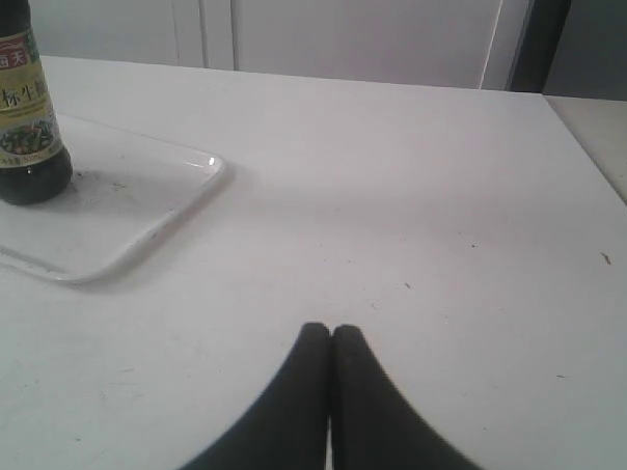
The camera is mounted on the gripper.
What is the depth gap between the gripper fingertips and the tray at [135, 182], along the approach direction only (centimetres)? No need to be exact.
34

With 60 cm more along my pointing direction, would I still be short of the bottle at [35, 163]? Answer yes or no.
No.

What lateral offset do the fingertips have to make up to be aligned with the bottle at [35, 163] (centimetres)? No need to be exact.
left: 22

Left of the end effector or right of it, where's the tray at [135, 182]?
left

